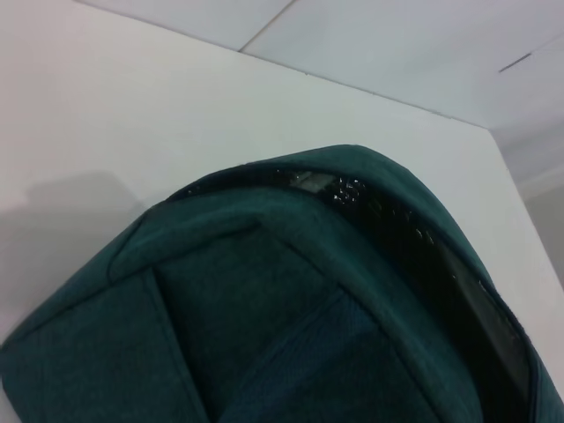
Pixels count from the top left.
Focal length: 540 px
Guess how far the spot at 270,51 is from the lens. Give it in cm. 51.0 cm.
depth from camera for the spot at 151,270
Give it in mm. 213 mm.
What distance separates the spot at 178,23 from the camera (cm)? 43.5 cm.
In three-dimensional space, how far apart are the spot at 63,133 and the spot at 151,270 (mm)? 164 mm.
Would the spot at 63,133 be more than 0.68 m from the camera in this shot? No.
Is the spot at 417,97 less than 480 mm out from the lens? No.
